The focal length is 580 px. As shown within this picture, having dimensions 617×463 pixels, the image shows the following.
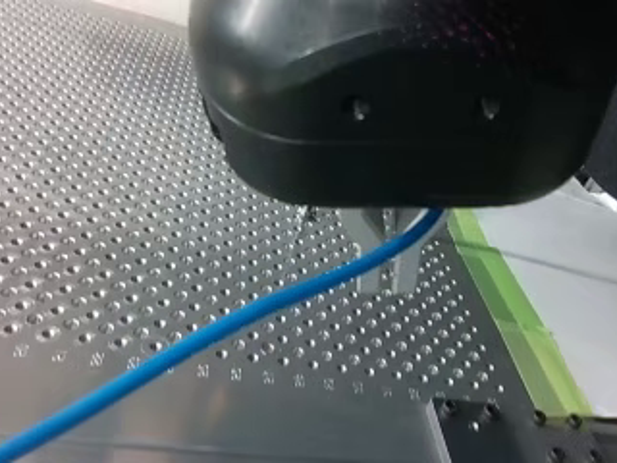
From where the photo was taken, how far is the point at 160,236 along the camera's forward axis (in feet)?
1.49

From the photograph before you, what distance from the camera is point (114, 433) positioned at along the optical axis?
1.008 ft

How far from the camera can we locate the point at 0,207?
1.422ft

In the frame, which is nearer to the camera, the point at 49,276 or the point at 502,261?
the point at 49,276

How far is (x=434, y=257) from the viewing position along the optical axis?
539 millimetres

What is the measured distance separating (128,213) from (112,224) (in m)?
0.02

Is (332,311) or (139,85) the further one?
(139,85)

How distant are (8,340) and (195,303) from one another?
0.11 m

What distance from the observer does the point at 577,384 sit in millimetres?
442

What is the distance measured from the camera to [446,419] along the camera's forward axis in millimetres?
369

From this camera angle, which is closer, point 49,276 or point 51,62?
point 49,276

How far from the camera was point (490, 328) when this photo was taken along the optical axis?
470mm

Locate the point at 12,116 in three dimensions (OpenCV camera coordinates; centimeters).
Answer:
(-26.1, -10.1, 54.1)

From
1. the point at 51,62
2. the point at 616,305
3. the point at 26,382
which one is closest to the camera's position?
the point at 26,382

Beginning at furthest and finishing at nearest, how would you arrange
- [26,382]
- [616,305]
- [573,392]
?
[616,305], [573,392], [26,382]

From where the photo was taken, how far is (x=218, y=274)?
0.43 metres

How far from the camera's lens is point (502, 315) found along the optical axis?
490 millimetres

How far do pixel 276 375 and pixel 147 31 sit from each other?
612 mm

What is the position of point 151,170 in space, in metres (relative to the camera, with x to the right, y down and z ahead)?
(-0.139, -0.054, 0.531)

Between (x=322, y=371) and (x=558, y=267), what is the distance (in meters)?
0.34

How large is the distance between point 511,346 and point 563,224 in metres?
0.31

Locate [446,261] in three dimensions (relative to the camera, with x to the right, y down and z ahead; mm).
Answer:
(129, 28, 540)

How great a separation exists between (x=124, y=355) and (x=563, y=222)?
56.1 centimetres
